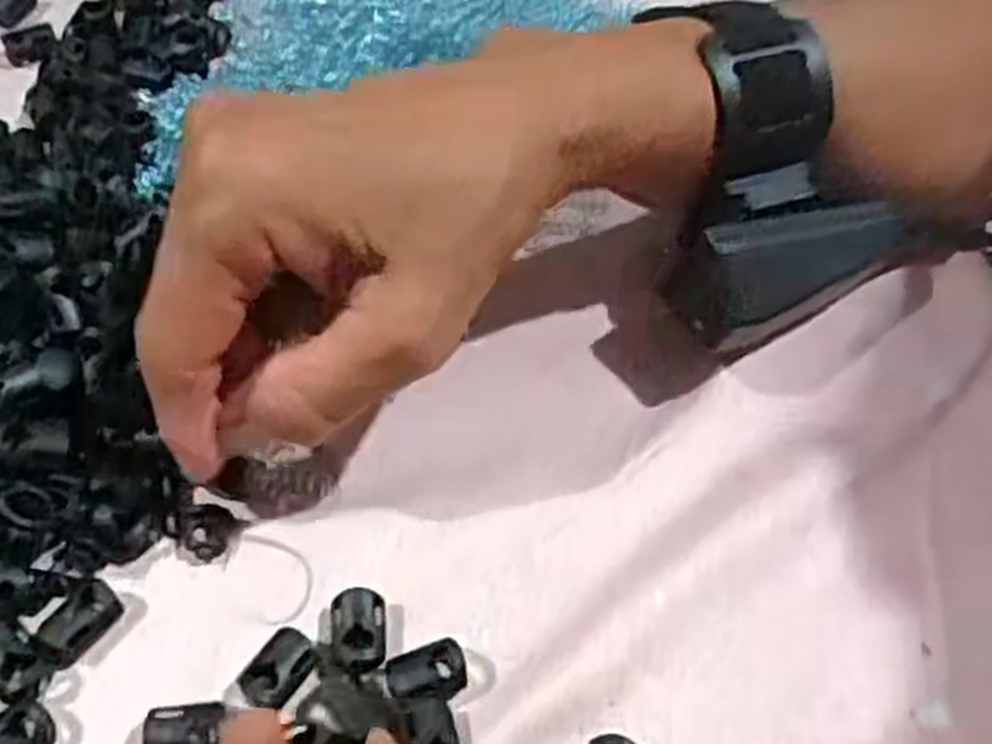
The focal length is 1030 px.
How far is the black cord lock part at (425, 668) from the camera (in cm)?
26.1
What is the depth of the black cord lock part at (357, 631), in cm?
26.6
